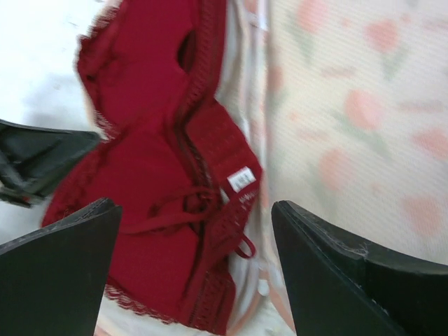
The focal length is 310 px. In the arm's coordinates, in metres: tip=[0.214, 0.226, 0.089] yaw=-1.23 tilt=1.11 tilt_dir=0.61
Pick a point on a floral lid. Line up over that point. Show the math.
Floral lid: at (382, 105)
Going straight down, the gripper lands at: (239, 209)
Error right in the image ≈ 0.090 m
Error up in the image ≈ 0.065 m
Image right, in the arm's axes = (cos(yaw), sin(yaw)) = (cos(-1.23), sin(-1.23)) = (0.334, -0.942)
Image up, in the arm's axes = (-sin(yaw), cos(yaw)) = (0.942, 0.334)
Move = error right × image right + error up × image up = 0.090 × (0.334, -0.942) + 0.065 × (0.942, 0.334) = (0.091, -0.063) m
Goal = tip + move = (0.214, 0.226) + (0.091, -0.063) = (0.305, 0.163) m
Distance to move = √(0.091² + (-0.063)²) = 0.111 m
Already lined up (within 0.02 m)? 0.111 ≥ 0.02, so no
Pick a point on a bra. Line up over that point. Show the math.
Bra: at (144, 161)
Going straight down, the gripper lands at: (239, 209)
Error right in the image ≈ -0.067 m
Error up in the image ≈ 0.035 m
Image right, in the arm's axes = (cos(yaw), sin(yaw)) = (cos(-1.23), sin(-1.23)) = (0.334, -0.942)
Image up, in the arm's axes = (-sin(yaw), cos(yaw)) = (0.942, 0.334)
Move = error right × image right + error up × image up = -0.067 × (0.334, -0.942) + 0.035 × (0.942, 0.334) = (0.011, 0.075) m
Goal = tip + move = (0.214, 0.226) + (0.011, 0.075) = (0.225, 0.301) m
Distance to move = √(0.011² + 0.075²) = 0.076 m
Already lined up (within 0.02 m)? 0.076 ≥ 0.02, so no
